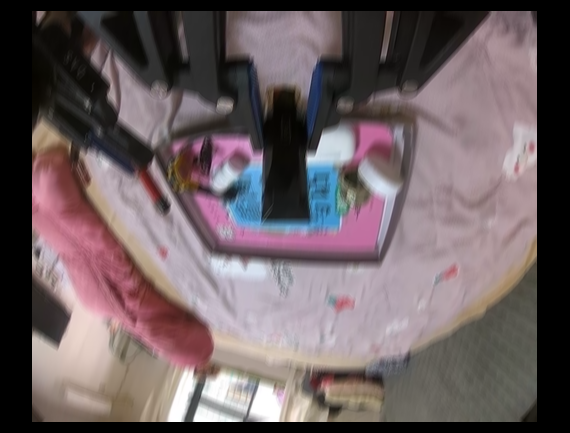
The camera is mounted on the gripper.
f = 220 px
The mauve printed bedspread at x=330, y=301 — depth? Roughly 49.3 cm.
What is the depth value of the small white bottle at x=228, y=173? Roughly 24.6 cm.
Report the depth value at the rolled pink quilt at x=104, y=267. Roughly 59.9 cm.
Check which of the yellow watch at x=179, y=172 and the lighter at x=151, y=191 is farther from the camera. The yellow watch.
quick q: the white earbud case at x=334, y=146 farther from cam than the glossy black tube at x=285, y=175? Yes.
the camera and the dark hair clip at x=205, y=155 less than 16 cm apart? No.
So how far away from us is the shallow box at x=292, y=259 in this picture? Roughly 35.2 cm.
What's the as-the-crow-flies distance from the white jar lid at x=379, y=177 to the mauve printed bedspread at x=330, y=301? Roughly 39.3 cm.
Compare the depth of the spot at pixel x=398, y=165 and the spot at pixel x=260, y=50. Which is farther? The spot at pixel x=398, y=165.
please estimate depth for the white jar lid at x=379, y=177 Roughly 18.7 cm.
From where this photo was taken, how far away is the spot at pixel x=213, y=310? Roughly 74.7 cm.
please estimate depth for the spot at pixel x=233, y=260 Roughly 46.0 cm.
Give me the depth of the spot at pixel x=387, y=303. Roughly 45.0 cm.
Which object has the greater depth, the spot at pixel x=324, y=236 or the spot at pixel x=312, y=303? The spot at pixel x=312, y=303.
